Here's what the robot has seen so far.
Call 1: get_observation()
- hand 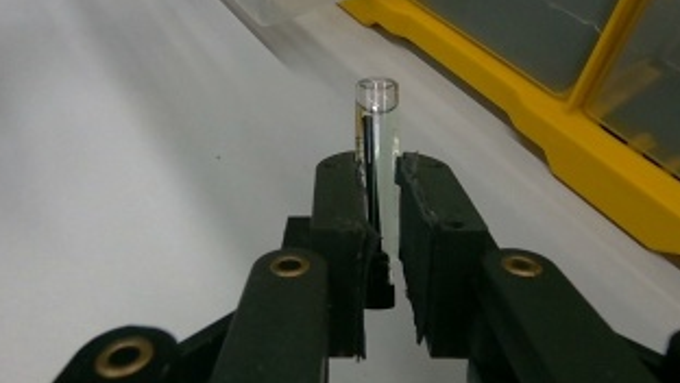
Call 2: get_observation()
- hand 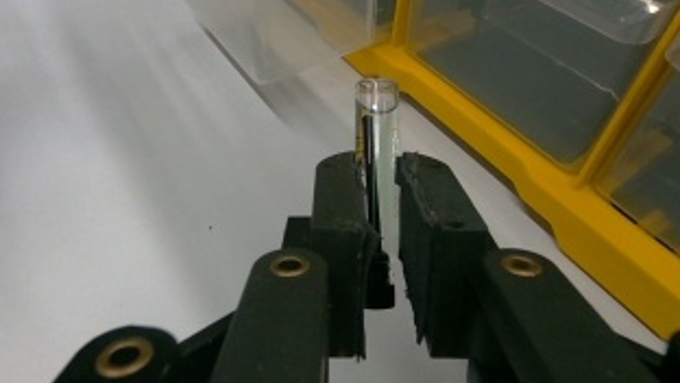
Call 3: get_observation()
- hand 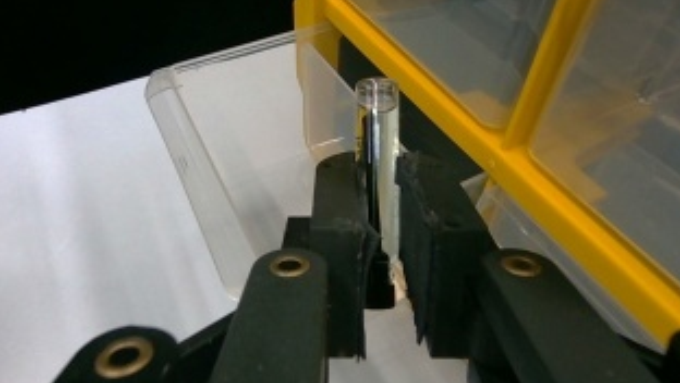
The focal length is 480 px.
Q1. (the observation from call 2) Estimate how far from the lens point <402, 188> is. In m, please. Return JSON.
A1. {"result_m": 0.090}

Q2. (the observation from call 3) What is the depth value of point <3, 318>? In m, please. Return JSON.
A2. {"result_m": 0.239}

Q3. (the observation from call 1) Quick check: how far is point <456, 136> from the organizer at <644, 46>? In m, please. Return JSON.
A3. {"result_m": 0.085}

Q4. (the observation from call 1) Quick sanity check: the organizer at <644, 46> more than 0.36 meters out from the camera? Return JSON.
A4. {"result": false}

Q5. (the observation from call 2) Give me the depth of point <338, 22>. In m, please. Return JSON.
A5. {"result_m": 0.232}

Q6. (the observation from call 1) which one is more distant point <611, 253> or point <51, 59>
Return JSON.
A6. {"result": "point <51, 59>"}

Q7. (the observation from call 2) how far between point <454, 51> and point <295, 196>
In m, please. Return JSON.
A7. {"result_m": 0.104}

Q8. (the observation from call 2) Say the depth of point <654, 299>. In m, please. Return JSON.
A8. {"result_m": 0.173}

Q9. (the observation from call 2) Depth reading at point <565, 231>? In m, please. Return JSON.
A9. {"result_m": 0.197}

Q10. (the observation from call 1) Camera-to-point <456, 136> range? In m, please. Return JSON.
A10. {"result_m": 0.227}

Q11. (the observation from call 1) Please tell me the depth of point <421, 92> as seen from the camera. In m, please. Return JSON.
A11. {"result_m": 0.247}

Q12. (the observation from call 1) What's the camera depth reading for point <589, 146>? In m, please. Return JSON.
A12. {"result_m": 0.190}

